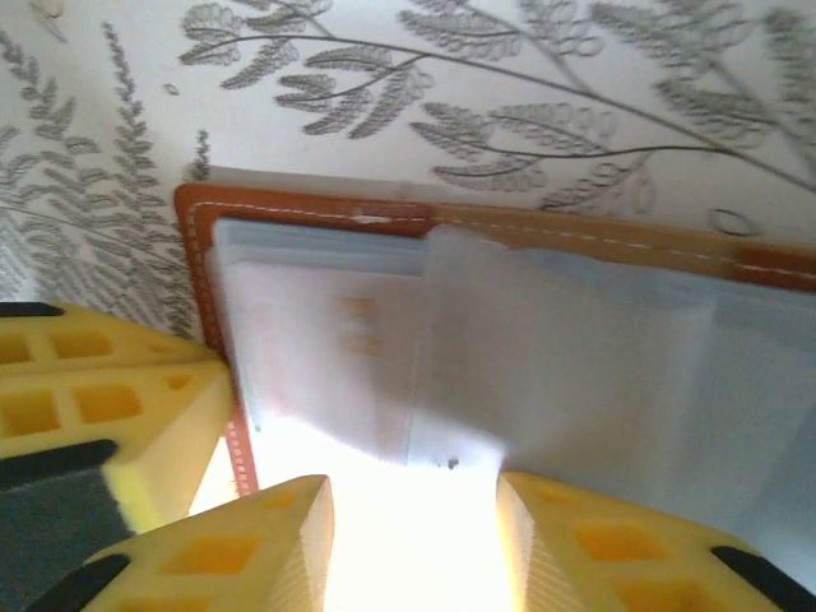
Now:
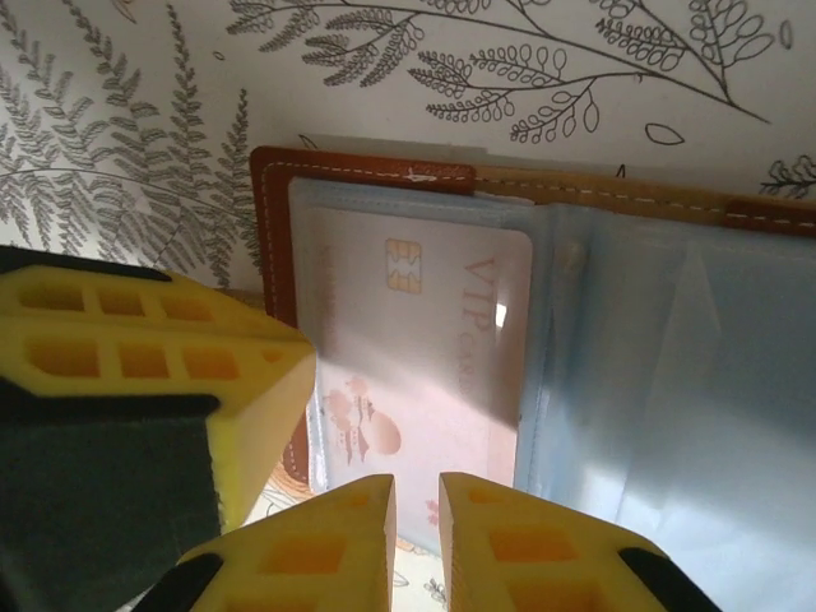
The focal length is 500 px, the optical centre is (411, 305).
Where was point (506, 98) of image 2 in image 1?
[536, 166]
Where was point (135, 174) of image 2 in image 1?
[75, 217]
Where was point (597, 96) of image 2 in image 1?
[654, 172]
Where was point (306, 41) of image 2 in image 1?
[281, 79]
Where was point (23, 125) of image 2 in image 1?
out of view
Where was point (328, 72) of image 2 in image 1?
[309, 118]
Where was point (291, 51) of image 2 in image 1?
[262, 90]
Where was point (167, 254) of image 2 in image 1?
[119, 309]
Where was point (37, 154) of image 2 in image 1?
out of view
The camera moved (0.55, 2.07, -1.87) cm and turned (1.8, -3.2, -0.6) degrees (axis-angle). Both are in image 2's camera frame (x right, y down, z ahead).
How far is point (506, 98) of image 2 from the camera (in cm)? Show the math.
Match in image 1: (536, 166)
Lens distortion: small
Corrected for the turn = (536, 166) rotated by (-1.8, 3.2, 0.6) degrees = (566, 182)
Shift in y = 182 - 98 = 84 px
Pixels from centre = 182 - 305 = -123 px
Depth = (focal length * move down - pixels from centre * move ahead) / shift = (500 * 2.07 - (-123) * (-1.87)) / 84 = (1035 - 230.01) / 84 = 804.99 / 84 = 9.6 cm
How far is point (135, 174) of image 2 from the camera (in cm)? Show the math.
Match in image 1: (75, 217)
Lens distortion: small
Corrected for the turn = (75, 217) rotated by (-1.8, 3.2, 0.6) degrees = (116, 233)
Shift in y = 233 - 174 = 59 px
Pixels from centre = 233 - 305 = -72 px
Depth = (focal length * move down - pixels from centre * move ahead) / shift = (500 * 2.07 - (-72) * (-1.87)) / 59 = (1035 - 134.64) / 59 = 900.36 / 59 = 15.3 cm
